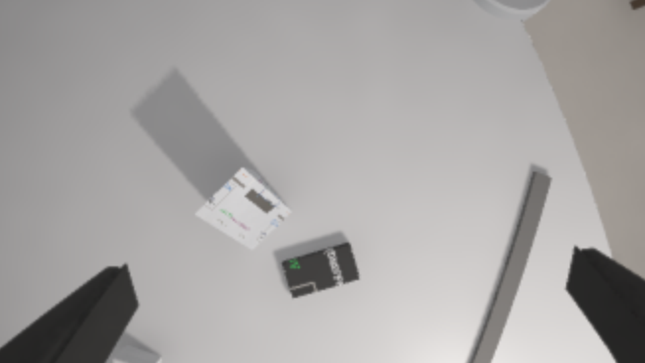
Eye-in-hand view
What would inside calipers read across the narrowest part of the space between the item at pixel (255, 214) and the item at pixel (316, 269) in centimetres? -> 2.3 centimeters
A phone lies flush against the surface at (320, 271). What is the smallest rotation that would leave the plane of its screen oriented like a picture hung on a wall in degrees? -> 90 degrees
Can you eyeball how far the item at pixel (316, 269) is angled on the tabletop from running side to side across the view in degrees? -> 16 degrees
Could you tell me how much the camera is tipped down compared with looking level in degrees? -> 88 degrees
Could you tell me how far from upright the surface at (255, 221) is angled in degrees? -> 35 degrees
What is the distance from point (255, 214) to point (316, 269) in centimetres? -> 6.5 centimeters
